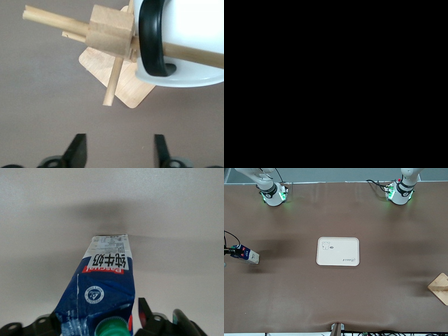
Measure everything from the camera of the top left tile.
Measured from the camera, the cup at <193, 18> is 146 mm away.
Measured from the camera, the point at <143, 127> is 472 mm away.
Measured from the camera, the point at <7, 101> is 504 mm away.
